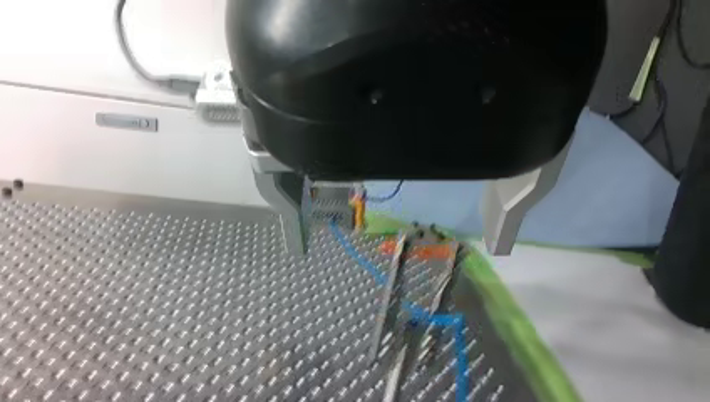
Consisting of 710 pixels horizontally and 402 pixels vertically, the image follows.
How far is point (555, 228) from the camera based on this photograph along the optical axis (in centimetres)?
81.6

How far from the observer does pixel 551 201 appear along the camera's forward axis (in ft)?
2.851

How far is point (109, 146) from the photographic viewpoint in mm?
1042

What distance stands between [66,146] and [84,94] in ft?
0.364

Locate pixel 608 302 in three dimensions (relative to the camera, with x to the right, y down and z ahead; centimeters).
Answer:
(29.8, 10.3, 61.3)

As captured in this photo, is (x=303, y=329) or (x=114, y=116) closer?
(x=303, y=329)

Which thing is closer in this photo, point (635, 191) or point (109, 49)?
point (635, 191)

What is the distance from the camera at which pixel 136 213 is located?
23.31 inches

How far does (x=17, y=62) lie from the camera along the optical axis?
3.237 ft

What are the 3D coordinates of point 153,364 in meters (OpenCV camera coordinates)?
(-0.148, 0.105, 0.363)

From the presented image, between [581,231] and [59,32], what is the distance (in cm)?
103.5

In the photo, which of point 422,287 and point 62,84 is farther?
point 62,84

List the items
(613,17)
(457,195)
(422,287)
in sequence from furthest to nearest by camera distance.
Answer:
1. (613,17)
2. (457,195)
3. (422,287)

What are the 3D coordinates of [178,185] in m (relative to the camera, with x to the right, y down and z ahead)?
(-0.389, -0.068, 1.087)

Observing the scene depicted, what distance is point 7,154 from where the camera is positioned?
1.010 meters

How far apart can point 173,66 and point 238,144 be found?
32.5 centimetres

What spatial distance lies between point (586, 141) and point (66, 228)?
0.928 metres

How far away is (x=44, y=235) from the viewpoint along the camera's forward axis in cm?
50.7

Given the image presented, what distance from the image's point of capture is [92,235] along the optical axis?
52.4 cm

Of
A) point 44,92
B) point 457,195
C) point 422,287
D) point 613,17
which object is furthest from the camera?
point 613,17

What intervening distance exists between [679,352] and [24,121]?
1.148 m

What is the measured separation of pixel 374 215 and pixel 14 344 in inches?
17.47

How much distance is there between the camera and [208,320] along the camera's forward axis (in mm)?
425
